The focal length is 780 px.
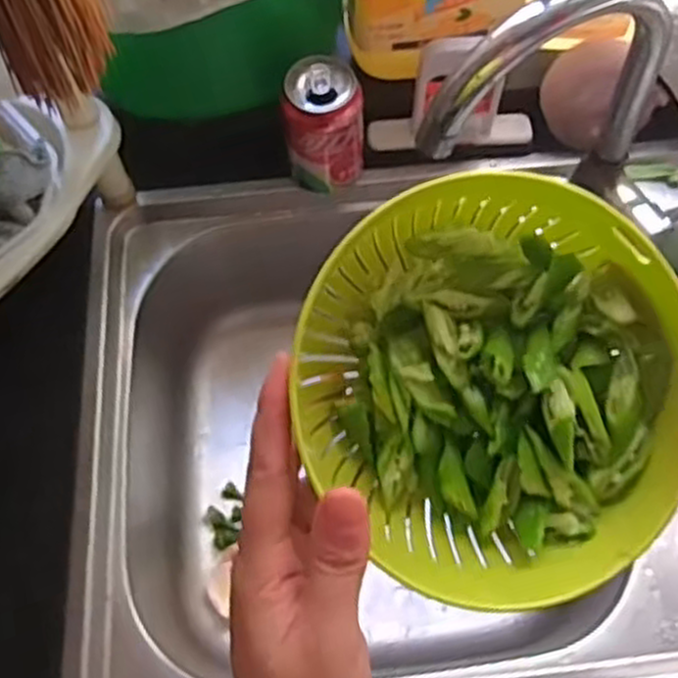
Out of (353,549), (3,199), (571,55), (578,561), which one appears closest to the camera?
(353,549)

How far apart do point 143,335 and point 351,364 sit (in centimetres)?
34.2

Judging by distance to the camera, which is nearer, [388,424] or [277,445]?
[277,445]

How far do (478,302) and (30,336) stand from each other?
45.3cm

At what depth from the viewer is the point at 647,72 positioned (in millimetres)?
491

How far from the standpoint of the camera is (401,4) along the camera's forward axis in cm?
57.8

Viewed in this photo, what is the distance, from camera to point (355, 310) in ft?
1.125

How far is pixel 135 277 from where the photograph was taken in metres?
0.661

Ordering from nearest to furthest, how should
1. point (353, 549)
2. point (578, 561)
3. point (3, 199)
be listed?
point (353, 549) → point (578, 561) → point (3, 199)

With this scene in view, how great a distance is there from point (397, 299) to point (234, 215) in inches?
14.59

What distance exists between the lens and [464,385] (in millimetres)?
326

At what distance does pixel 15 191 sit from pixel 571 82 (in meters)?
0.441

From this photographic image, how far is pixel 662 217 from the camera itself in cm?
59.8

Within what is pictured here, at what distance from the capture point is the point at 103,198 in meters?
0.649

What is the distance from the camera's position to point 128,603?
22.34 inches

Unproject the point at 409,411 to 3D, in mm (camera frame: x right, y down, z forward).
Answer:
(29, 28, 329)

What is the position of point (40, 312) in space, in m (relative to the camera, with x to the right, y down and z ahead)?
(-0.251, -0.025, 0.661)

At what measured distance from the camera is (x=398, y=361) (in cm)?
32.6

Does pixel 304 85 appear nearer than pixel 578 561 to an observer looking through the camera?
No

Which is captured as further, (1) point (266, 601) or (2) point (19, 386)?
(2) point (19, 386)

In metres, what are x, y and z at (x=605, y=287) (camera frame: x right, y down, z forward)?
(0.112, -0.023, 0.330)
